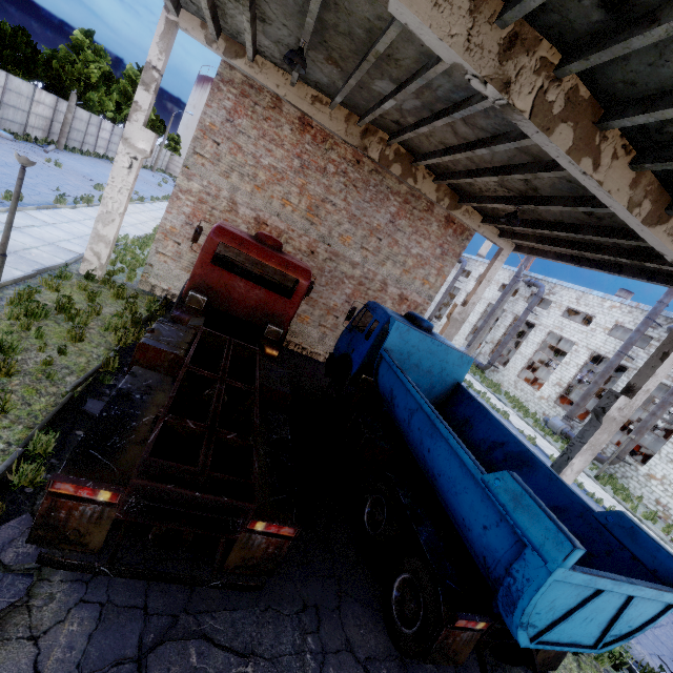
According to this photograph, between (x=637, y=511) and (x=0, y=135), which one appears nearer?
(x=637, y=511)

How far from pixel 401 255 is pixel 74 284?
11.0m

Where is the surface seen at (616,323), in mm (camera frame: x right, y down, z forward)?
(21666, -1016, 26016)

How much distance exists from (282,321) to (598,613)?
8.08 m

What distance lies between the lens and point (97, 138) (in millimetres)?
35312

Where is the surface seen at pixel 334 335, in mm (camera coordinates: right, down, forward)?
(-67, -22, 14188)

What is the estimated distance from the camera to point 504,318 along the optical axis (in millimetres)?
36062

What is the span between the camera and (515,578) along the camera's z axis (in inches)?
154

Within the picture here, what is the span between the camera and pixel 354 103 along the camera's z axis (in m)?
9.88

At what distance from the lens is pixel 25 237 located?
36.2 feet

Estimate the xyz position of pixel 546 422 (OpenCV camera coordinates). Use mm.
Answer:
(16580, 6773, 26594)

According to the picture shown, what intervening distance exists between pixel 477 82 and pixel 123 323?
9.40 metres

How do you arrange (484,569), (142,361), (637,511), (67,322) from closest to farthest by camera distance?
(484,569) → (142,361) → (67,322) → (637,511)

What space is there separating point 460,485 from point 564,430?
83.5 feet

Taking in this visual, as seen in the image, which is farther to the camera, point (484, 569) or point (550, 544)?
point (484, 569)

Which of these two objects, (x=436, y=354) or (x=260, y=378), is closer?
(x=260, y=378)

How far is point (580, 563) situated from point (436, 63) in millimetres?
8672

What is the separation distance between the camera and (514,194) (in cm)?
959

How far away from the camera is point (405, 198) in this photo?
497 inches

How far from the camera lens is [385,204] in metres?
12.6

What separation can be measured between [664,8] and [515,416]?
24791 mm

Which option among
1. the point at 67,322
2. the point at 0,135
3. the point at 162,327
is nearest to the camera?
the point at 162,327

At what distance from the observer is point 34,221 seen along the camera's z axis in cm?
1252
